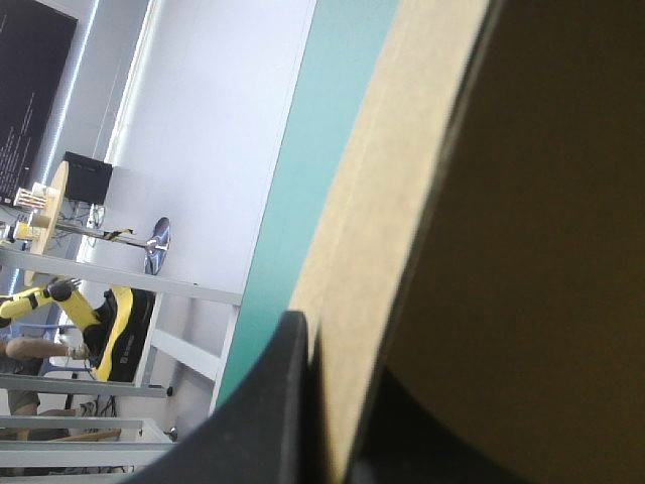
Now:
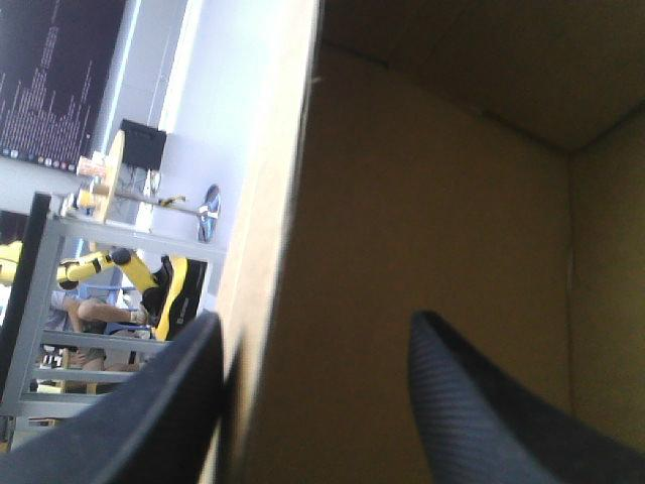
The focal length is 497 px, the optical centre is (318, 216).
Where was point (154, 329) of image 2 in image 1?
[95, 369]
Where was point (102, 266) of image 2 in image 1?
[39, 302]
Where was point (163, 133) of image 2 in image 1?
[109, 166]
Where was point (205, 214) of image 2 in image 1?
[153, 247]
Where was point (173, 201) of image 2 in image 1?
[120, 234]
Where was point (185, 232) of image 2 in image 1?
[131, 266]
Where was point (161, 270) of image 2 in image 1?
[104, 306]
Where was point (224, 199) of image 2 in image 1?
[174, 231]
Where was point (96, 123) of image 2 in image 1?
[36, 155]
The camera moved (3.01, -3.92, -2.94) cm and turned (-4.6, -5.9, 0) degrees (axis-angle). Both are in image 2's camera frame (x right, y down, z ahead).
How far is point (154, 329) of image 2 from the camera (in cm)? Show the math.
Same point in image 1: (95, 369)
Lens distortion: small
Without the rotation = (95, 369) rotated by (4.6, 5.9, 0) degrees = (158, 321)
Shift in y = 321 - 329 = -8 px, too small to triangulate
Estimated depth ≈ 263.3 cm
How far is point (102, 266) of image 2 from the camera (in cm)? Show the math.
Same point in image 1: (39, 302)
Lens distortion: small
Without the rotation = (39, 302) rotated by (4.6, 5.9, 0) degrees = (105, 258)
Shift in y = 258 - 266 = -8 px, too small to triangulate
Estimated depth ≈ 254.2 cm
